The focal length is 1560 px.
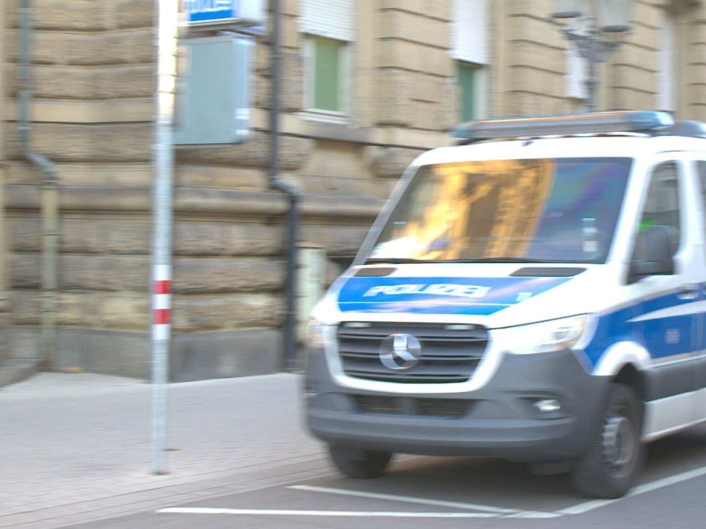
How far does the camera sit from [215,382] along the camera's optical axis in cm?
1612

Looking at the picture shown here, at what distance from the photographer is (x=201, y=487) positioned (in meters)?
9.97

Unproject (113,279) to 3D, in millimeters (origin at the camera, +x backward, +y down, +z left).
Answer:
(-16422, 156, 2530)

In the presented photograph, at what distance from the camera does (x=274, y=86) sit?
17.0 metres

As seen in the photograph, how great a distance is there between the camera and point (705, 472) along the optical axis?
10.8 metres

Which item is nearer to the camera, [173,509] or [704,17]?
[173,509]

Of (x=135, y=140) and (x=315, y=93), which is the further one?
(x=315, y=93)

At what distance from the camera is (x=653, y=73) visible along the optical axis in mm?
25957

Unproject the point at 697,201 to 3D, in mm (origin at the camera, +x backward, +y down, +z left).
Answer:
(-10408, -417, -2289)

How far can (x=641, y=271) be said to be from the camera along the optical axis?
31.4 feet

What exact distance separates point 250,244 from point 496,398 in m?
8.06

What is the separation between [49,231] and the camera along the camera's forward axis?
16593mm

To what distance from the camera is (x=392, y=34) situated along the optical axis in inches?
777

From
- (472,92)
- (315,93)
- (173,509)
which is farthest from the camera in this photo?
(472,92)

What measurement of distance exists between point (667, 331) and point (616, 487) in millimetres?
1166

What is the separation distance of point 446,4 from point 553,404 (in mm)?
12370

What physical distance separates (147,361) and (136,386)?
0.77m

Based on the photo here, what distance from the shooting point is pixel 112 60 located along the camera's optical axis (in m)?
16.6

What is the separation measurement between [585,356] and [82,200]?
8807 millimetres

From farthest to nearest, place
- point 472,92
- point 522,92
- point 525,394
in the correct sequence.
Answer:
point 522,92 > point 472,92 > point 525,394

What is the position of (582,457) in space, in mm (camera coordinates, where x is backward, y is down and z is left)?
(-8933, 1097, -1309)

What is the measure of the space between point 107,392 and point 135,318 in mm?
1560
